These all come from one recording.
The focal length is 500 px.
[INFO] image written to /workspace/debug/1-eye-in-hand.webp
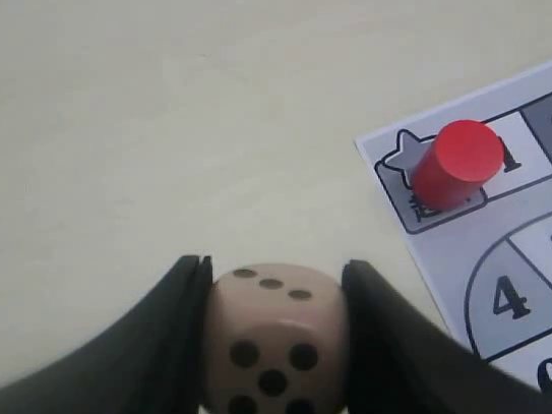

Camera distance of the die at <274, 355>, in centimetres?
10.2

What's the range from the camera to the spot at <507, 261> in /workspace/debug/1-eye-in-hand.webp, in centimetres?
28.6

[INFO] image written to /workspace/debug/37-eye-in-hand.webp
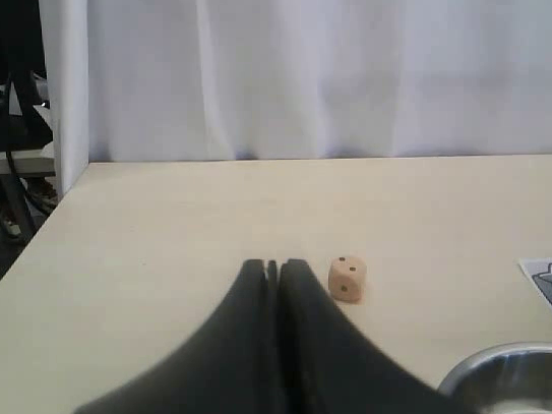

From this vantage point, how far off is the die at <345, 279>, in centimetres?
42.5

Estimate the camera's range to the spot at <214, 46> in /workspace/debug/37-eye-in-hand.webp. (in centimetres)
61.0

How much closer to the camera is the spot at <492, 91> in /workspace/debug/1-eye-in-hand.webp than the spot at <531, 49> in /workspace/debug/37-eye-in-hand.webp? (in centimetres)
30.5

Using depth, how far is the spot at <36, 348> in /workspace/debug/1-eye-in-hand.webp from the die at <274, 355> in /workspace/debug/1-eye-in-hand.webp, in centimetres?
23.4

